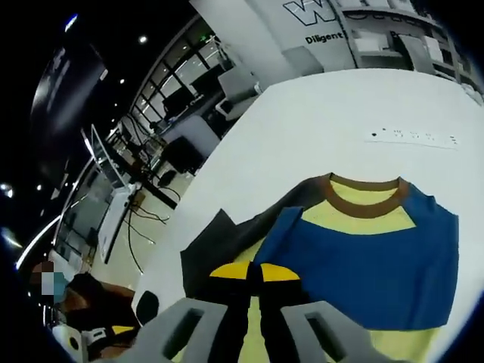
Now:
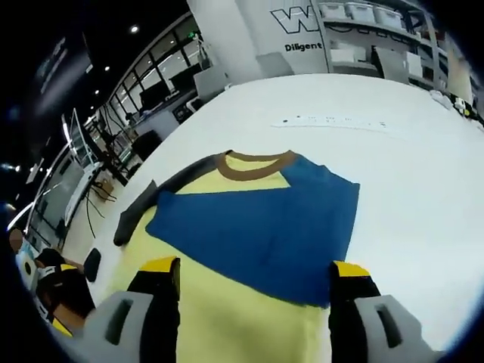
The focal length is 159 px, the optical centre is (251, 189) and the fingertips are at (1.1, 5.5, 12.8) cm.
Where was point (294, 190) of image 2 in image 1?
[421, 231]
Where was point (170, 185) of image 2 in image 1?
[266, 220]
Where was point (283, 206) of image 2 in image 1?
[417, 251]
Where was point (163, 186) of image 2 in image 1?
[259, 222]
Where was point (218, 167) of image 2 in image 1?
[327, 197]
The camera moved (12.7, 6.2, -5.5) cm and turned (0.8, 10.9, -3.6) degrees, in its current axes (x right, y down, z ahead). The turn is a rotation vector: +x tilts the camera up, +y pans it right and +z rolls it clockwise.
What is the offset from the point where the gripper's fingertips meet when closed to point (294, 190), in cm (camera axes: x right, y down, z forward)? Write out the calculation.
In image 1: (421, 231)
Lens distortion: too large to triangulate
Depth ≈ 20.0 cm
Right of the camera ≈ 5.6 cm
Down from the camera ≈ 0.2 cm
From the fingertips = (right, down, depth) - fingertips = (5.6, 0.2, 20.0) - (1.1, 5.5, 12.8) = (4.5, -5.3, 7.2) cm
Between the fingers? no
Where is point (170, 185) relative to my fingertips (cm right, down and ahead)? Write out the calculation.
In image 1: (266, 220)
Lens distortion: too large to triangulate
Depth ≈ 27.9 cm
Right of the camera ≈ -15.5 cm
Down from the camera ≈ -0.7 cm
From the fingertips = (right, down, depth) - fingertips = (-15.5, -0.7, 27.9) - (1.1, 5.5, 12.8) = (-16.6, -6.2, 15.1) cm
Between the fingers? no
